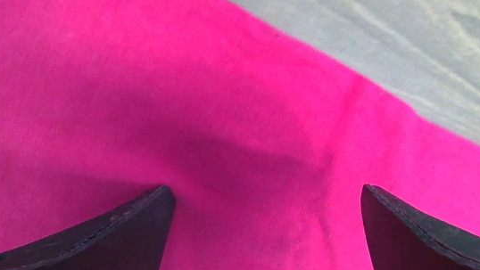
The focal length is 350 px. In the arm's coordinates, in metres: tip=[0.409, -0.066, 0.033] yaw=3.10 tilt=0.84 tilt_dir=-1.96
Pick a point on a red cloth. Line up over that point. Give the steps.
Red cloth: pixel (137, 82)
Where the gripper would land: (256, 186)
Error right in the picture ≈ -0.050 m
Error up in the picture ≈ 0.046 m
Picture right, in the arm's axes = (cos(yaw), sin(yaw)) = (cos(3.10), sin(3.10)) = (-0.999, 0.042)
Picture up, in the arm's axes = (-sin(yaw), cos(yaw)) = (-0.042, -0.999)
Move = error right * picture right + error up * picture up = -0.050 * (-0.999, 0.042) + 0.046 * (-0.042, -0.999) = (0.048, -0.048) m
Target = tip + move = (0.409, -0.066) + (0.048, -0.048) = (0.457, -0.114) m
Length of the move = sqrt(0.048^2 + (-0.048)^2) = 0.068 m
Lined up before the move (within 0.02 m)? 0.068 >= 0.02, so no
